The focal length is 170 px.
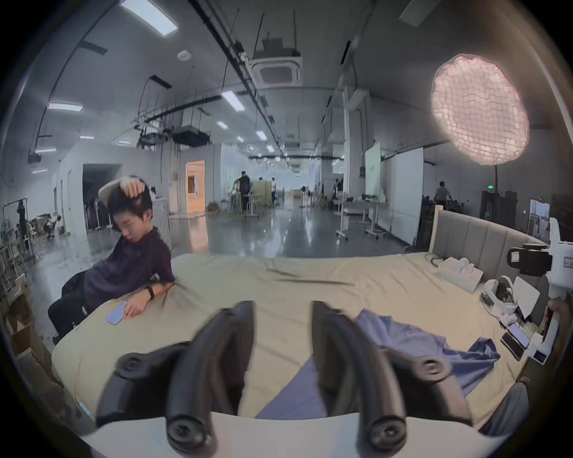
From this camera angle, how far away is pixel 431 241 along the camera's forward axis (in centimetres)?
106.9

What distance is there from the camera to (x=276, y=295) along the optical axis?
0.674 metres

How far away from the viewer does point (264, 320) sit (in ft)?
1.719

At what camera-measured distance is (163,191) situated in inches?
230.05

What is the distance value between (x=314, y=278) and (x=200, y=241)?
9.415ft

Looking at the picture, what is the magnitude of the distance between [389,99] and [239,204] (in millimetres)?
7401

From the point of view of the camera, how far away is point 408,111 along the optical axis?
472.8cm

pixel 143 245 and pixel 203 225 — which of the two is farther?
pixel 203 225

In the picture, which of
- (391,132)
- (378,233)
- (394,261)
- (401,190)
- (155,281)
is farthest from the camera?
(391,132)

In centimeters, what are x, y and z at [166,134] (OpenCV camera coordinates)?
(-495.1, -395.9, 513.2)

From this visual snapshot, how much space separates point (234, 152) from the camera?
683.3 cm

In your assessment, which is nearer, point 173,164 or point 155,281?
point 155,281

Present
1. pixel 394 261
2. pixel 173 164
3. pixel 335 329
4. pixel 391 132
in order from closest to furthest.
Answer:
pixel 335 329 → pixel 394 261 → pixel 391 132 → pixel 173 164

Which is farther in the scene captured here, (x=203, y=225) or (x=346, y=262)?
(x=203, y=225)

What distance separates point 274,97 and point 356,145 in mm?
3688

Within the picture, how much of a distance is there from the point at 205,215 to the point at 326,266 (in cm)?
604.2

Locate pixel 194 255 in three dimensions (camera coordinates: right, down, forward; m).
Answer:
(-0.655, 0.184, 1.083)

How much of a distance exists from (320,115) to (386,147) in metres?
3.085

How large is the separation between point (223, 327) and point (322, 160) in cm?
741.8

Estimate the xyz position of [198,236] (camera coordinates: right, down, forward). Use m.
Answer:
(-1.939, 0.143, 3.403)

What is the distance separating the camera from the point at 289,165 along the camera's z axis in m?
6.877

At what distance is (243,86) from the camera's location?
3362 mm

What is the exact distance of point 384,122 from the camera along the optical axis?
515.5cm
